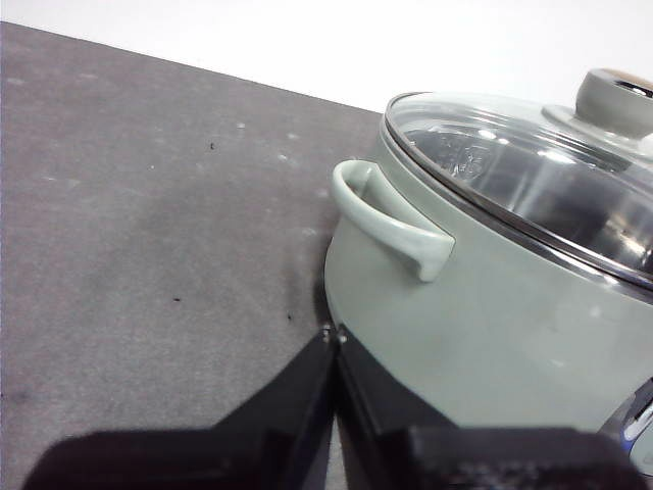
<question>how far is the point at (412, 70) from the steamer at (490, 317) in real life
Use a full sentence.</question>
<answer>The vector from the steamer at (490, 317) to the point at (412, 70) has a length of 0.662 m.</answer>
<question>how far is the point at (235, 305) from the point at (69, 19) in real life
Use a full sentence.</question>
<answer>The vector from the point at (69, 19) to the point at (235, 305) has a length of 0.602 m.</answer>
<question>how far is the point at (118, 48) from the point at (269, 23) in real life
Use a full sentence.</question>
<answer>The vector from the point at (269, 23) to the point at (118, 48) has a length of 0.227 m.</answer>
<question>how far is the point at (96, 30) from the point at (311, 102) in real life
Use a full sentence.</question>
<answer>The vector from the point at (311, 102) to the point at (96, 30) has a length of 0.328 m.</answer>
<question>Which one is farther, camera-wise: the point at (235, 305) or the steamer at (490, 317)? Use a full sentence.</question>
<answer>Of the point at (235, 305) and the steamer at (490, 317), the one sitting further away is the point at (235, 305).</answer>
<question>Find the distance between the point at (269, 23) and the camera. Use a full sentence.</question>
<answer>Measured from the camera, the point at (269, 23) is 0.709 m away.</answer>
